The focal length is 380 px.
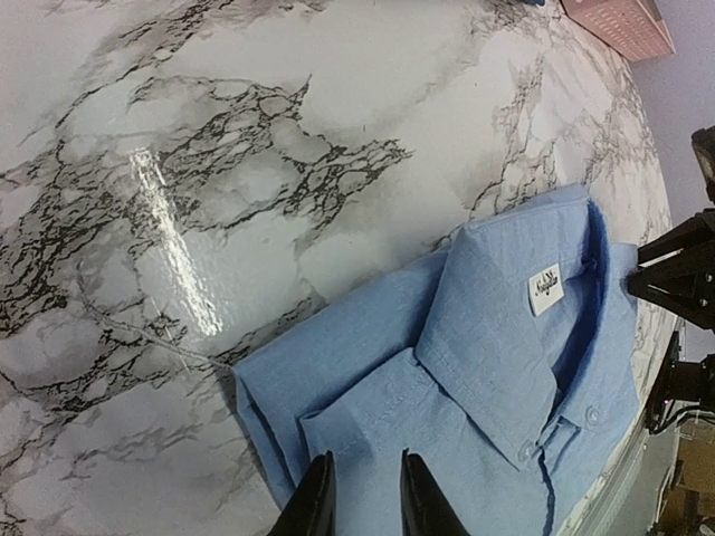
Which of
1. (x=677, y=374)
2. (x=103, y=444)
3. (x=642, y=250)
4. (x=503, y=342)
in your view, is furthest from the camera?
(x=677, y=374)

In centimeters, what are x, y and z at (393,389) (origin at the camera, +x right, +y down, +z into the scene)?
(1.0, 3.8, 12.1)

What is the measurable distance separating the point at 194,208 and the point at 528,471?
196 millimetres

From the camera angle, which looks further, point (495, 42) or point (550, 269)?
point (495, 42)

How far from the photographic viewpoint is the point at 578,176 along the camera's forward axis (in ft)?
0.876

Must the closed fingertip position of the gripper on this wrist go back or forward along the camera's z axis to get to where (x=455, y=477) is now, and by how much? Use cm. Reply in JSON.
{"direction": "forward", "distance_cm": 4.6}

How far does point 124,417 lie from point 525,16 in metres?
0.372

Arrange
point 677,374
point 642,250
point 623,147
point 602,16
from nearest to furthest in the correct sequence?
point 642,250 → point 602,16 → point 623,147 → point 677,374

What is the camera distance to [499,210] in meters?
0.203

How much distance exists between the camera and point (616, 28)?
1.041 ft

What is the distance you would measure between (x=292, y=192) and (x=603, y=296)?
0.193 m

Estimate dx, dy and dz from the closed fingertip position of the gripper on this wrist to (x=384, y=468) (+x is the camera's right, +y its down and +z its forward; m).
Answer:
(0.006, 0.014, 0.027)

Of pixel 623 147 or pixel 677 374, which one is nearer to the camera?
pixel 623 147

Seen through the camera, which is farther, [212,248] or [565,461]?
[565,461]

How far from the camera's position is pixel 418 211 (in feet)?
0.556

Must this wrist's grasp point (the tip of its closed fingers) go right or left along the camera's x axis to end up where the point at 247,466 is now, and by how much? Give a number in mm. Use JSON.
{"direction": "left", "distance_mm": 44}

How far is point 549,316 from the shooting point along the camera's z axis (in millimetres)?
178

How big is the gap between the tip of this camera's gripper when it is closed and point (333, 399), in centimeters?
2.7

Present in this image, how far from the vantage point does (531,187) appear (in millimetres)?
224

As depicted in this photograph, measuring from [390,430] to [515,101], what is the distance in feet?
0.716

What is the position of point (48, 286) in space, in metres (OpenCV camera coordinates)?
(-0.099, 0.003, 0.089)

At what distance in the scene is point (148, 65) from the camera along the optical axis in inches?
4.14

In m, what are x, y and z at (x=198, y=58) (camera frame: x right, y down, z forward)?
(-0.062, -0.081, 0.115)

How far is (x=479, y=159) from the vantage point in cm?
19.5

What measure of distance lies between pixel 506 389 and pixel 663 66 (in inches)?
24.45

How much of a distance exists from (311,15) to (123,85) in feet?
0.289

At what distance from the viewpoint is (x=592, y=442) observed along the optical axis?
0.203 m
